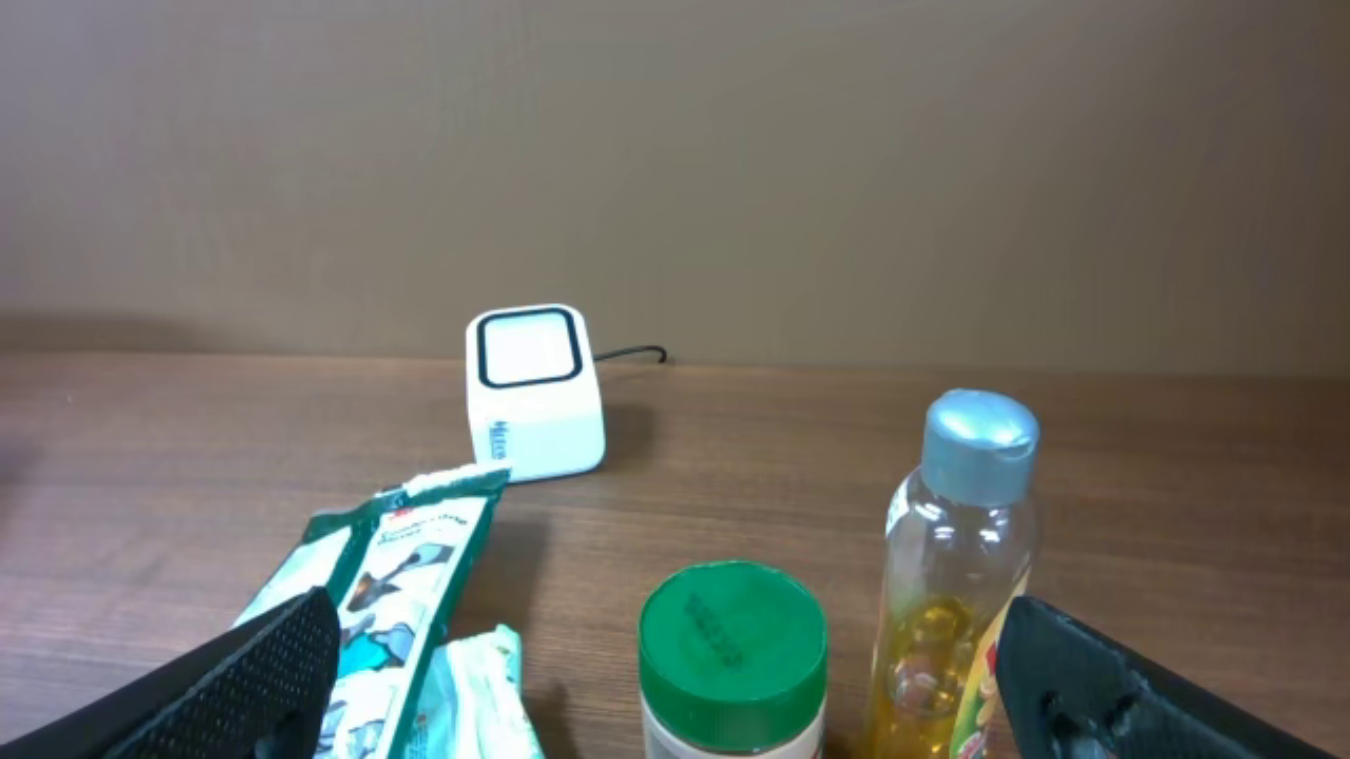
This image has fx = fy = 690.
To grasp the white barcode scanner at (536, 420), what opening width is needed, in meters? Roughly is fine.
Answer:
0.09
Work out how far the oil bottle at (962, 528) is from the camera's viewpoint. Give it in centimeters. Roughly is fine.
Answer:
20
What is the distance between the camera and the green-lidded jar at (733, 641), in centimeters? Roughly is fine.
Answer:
22
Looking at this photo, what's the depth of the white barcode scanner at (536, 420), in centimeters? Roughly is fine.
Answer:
46
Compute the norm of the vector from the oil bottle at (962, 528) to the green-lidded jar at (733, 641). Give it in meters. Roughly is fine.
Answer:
0.08
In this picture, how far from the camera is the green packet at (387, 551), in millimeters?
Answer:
350
